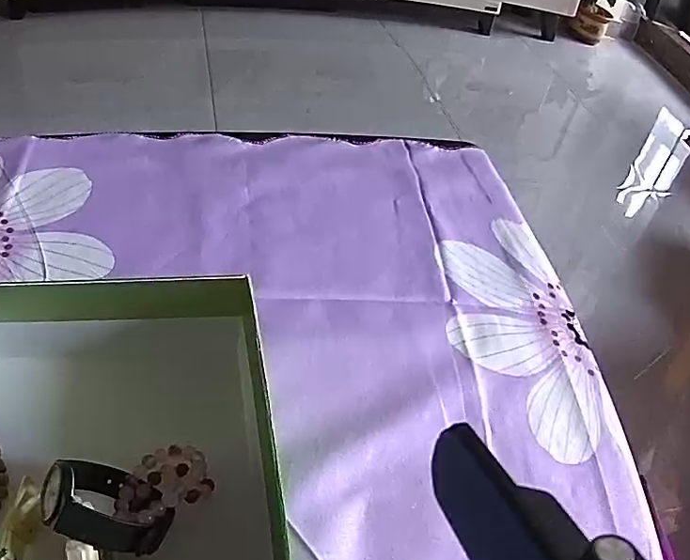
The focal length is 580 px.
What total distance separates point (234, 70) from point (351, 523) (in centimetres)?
139.0

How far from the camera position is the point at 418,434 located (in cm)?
36.1

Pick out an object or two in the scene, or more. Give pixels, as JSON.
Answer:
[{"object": "black watch", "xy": [101, 507]}, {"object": "pinkish bead bracelet", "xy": [181, 474]}, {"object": "green box", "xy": [271, 409]}]

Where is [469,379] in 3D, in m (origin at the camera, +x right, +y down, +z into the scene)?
(0.089, 0.068, 0.398)

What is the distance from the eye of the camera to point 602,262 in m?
1.283

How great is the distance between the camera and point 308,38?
1686 mm

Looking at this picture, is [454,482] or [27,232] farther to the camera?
[27,232]

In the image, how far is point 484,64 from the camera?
1.840 m

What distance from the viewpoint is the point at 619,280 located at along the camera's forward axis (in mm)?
1255

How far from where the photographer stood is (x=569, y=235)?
1319 millimetres

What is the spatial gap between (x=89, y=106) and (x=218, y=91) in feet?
1.076

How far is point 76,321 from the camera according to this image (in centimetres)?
31.3

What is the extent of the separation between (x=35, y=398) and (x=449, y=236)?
0.349 meters

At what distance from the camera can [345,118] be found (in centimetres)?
142.0

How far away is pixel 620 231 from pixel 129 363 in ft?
4.489

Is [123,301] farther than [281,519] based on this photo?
Yes

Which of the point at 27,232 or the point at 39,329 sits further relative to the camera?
the point at 27,232

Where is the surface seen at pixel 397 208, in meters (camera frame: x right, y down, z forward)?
(0.047, -0.062, 0.505)
